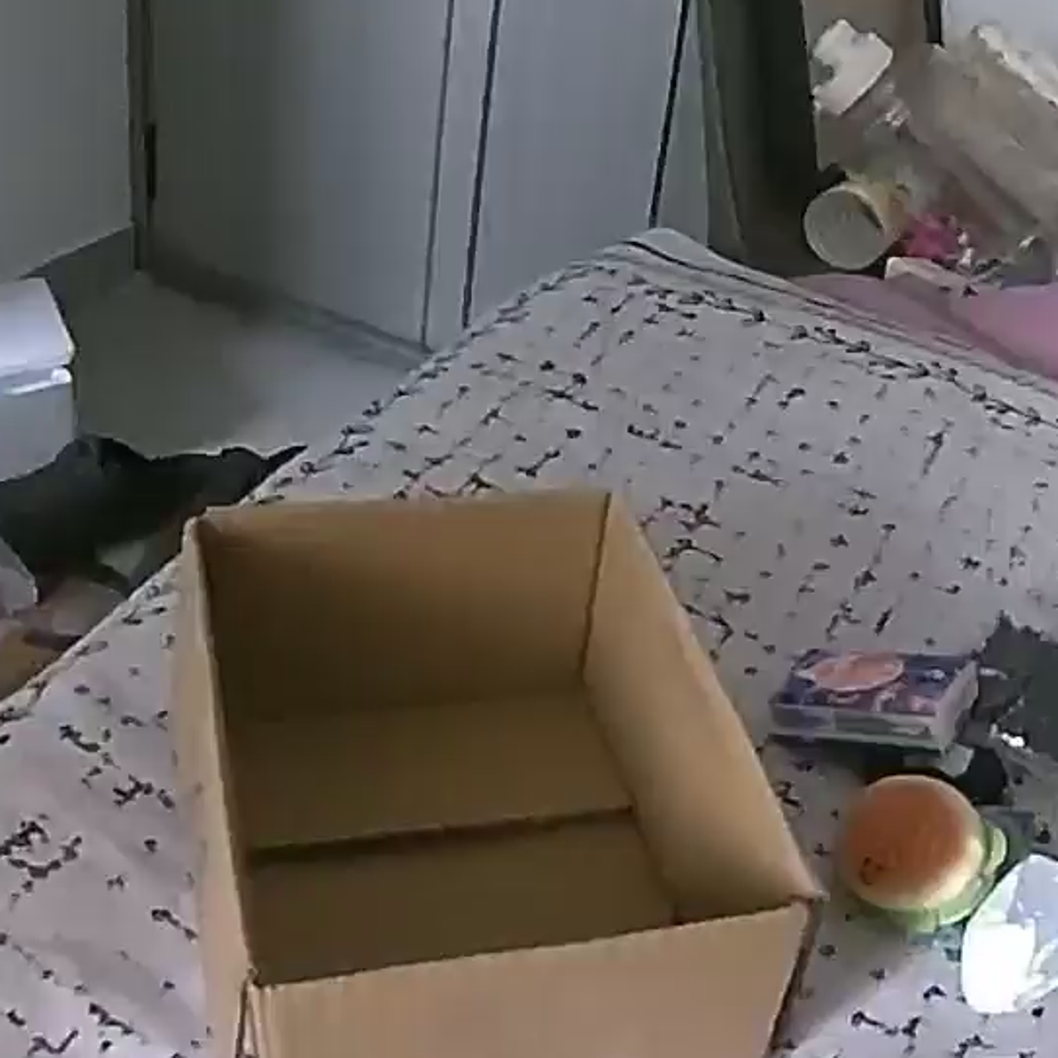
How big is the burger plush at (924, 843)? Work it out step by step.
True size ≈ 5.1 cm
Edge pixels: (877, 914), (958, 793)
Size in pixels = √((958 - 877)² + (914 - 793)²) = 146 px
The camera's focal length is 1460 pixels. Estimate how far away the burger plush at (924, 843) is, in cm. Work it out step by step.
Distance = focal length × true size / size in pixels = 1460 × 5.1 / 146 = 51.0 cm
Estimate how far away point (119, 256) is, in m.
1.79
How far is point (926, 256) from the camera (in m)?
0.99
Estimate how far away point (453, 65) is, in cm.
144.9
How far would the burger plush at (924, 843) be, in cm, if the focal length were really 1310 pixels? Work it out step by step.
Distance = focal length × true size / size in pixels = 1310 × 5.1 / 146 = 45.8 cm
